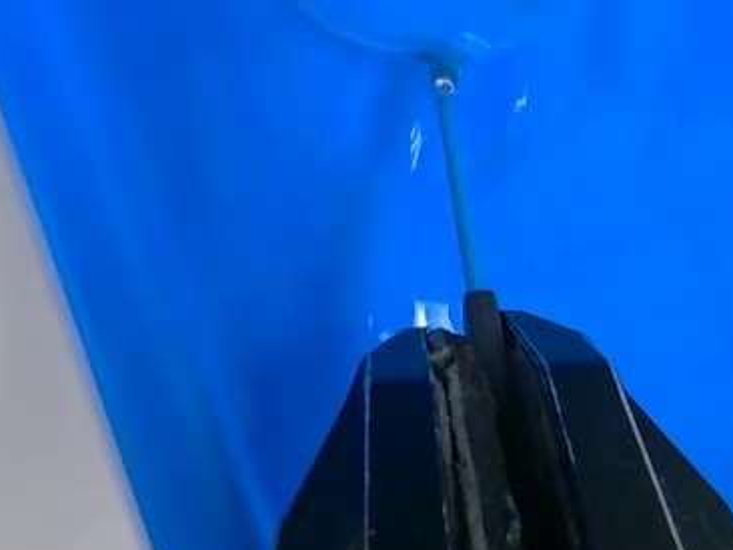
### I'm trying to tell which is farther from the camera, the spot at (329, 471) or the spot at (629, 29).
The spot at (629, 29).

### Which is closer to the camera if you compare the spot at (361, 413) and the spot at (293, 5)?
The spot at (361, 413).

### farther from camera: the spot at (1, 485) or the spot at (525, 347)?
The spot at (1, 485).

### Depth reading at the spot at (639, 479)? A rough figure will do.
62 mm.

### I'd like to know the distance between the spot at (1, 485) and the spot at (639, 479). A rough figure will do.
126 mm.

### how far is it the spot at (293, 5) to the spot at (525, 347)
A rough figure will do.
104 mm.

### what's the real distance the spot at (629, 29) to the spot at (329, 471)
A rough figure will do.
140 mm.

